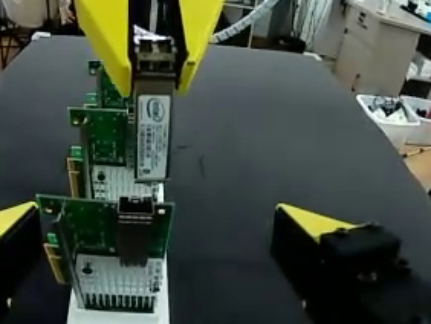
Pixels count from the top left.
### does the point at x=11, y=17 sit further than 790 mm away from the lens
yes

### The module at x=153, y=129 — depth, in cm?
13 cm

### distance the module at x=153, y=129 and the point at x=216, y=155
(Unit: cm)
30 cm

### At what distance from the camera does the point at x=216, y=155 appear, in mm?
420 mm

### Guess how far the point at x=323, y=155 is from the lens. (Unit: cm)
46 cm

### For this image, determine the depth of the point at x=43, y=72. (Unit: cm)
50 cm

